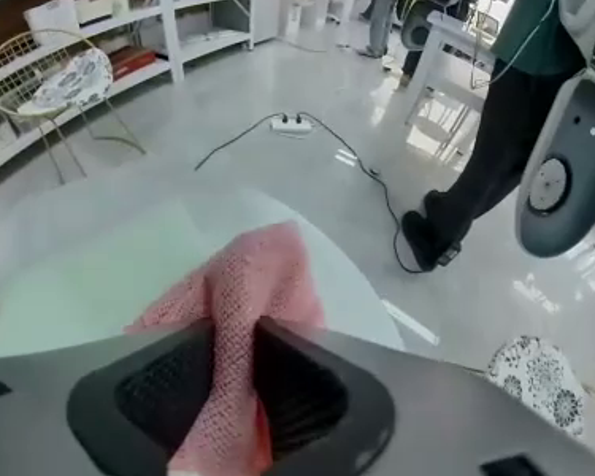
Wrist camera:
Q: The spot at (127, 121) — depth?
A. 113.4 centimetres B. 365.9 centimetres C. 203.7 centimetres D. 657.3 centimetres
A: A. 113.4 centimetres
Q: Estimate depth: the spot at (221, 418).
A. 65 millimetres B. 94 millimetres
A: B. 94 millimetres
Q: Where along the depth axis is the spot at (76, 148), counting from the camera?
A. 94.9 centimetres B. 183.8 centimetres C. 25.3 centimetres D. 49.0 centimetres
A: A. 94.9 centimetres
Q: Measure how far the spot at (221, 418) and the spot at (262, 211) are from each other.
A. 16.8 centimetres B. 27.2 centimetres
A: A. 16.8 centimetres
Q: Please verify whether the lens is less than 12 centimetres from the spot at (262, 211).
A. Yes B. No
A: B. No
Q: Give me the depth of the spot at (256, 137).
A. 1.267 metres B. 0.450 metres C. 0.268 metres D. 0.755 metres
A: A. 1.267 metres
